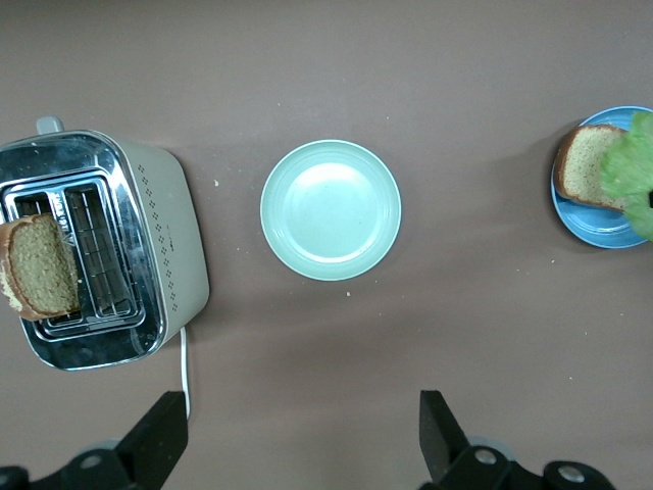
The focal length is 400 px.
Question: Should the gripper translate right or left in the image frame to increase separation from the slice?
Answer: Right

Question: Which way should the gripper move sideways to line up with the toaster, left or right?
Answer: Left

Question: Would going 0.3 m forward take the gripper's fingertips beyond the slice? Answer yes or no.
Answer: Yes

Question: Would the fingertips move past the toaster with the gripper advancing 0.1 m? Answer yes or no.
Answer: No

